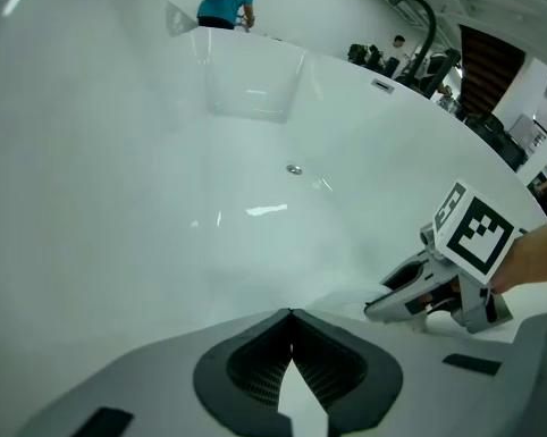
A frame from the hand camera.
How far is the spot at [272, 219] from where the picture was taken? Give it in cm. Its depth is about 49.1 cm.
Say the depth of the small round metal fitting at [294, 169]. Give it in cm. 67.3 cm or so.
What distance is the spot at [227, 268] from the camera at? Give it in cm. Maybe 36.9 cm.
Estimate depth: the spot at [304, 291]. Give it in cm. It's 38.0 cm away.
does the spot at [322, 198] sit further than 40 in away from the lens no
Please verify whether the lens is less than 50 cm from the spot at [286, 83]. no
